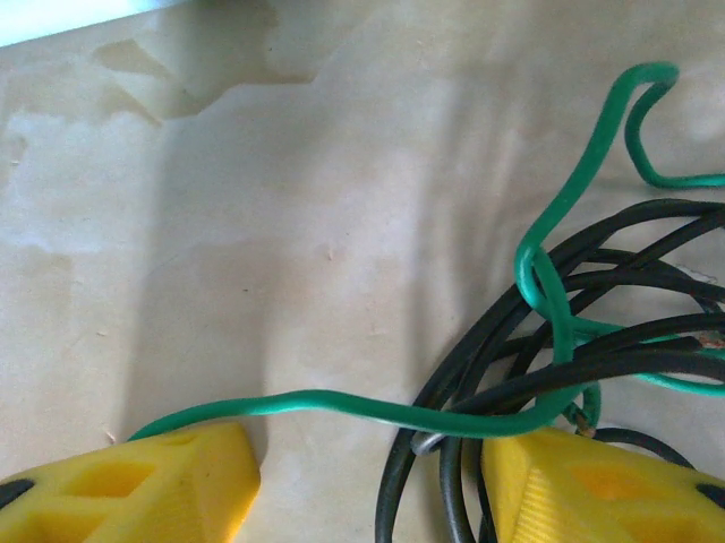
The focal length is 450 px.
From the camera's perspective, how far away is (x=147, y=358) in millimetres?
90

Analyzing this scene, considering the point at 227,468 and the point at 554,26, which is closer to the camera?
the point at 227,468

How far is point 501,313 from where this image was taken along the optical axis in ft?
0.305

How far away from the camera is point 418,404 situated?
0.094 m

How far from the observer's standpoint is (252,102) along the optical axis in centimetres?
9.8

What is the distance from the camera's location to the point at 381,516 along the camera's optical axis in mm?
91

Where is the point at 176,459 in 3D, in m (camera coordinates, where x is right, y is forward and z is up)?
(-0.029, 0.071, -0.030)

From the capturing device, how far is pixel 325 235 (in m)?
0.097

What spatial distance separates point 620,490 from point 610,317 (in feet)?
0.154

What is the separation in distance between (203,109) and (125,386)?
60mm

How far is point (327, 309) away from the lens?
9.6cm

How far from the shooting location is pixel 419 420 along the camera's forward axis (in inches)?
3.00

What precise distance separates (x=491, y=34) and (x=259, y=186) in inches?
2.65

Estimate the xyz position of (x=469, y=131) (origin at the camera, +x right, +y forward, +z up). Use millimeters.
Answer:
(27, 104, 34)

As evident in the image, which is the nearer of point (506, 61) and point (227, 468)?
point (227, 468)

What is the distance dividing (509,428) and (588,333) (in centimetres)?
3.6
